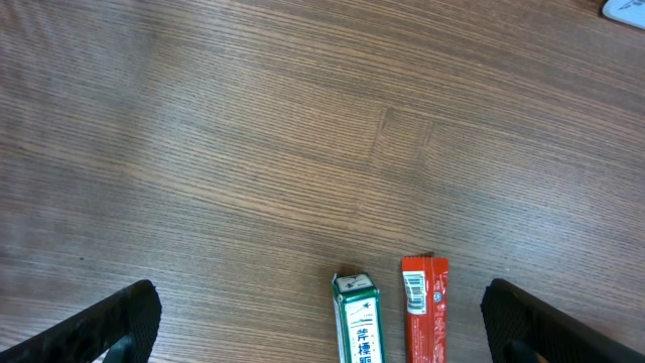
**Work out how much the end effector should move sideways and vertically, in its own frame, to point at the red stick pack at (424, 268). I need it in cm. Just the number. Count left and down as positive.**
-7.7, 9.5

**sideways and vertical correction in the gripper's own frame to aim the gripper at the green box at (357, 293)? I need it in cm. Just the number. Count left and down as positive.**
-2.4, 9.4

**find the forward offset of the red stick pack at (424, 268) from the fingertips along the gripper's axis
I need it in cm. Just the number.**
12.3

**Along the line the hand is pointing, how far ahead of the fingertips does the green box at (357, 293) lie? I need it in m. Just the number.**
0.096

